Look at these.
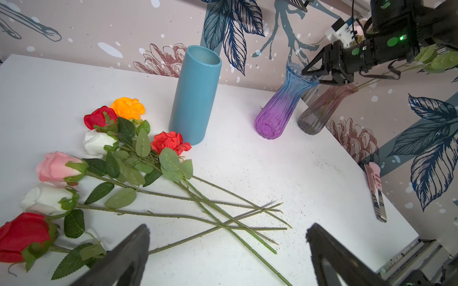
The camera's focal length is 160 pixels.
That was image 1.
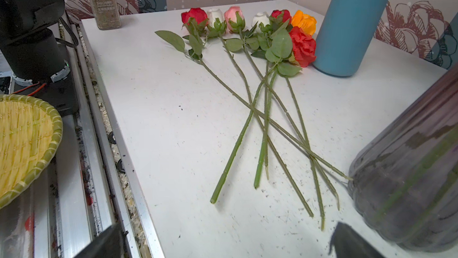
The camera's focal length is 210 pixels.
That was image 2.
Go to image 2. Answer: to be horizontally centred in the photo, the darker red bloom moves left.
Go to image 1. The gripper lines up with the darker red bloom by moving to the left.
